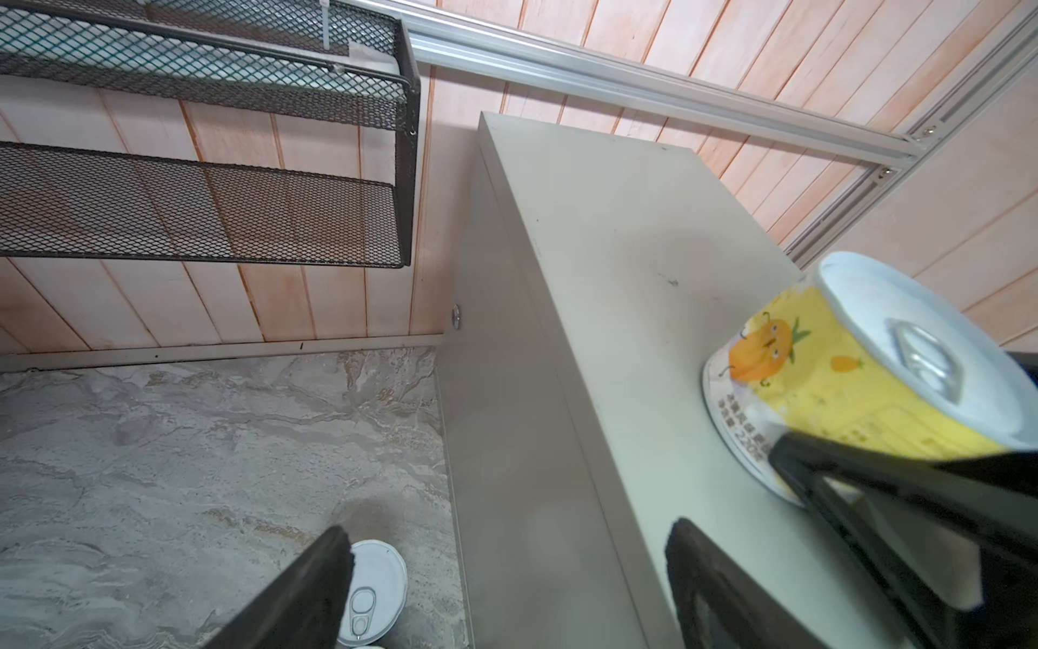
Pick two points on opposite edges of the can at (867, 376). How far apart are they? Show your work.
Real span ≈ 6.7 cm
Opposite edges: (838, 252), (885, 452)
Apparent span = √((885 - 838)² + (452 - 252)²) = 205 px
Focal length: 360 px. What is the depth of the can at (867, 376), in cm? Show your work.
Distance from the camera = focal length · real span / apparent span = 360 · 6.7 / 205 = 11.8 cm
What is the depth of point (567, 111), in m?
0.404
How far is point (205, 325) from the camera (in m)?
0.475
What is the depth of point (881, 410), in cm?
11.0
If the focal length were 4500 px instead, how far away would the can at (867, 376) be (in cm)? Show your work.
Distance from the camera = focal length · real span / apparent span = 4500 · 6.7 / 205 = 147.1 cm
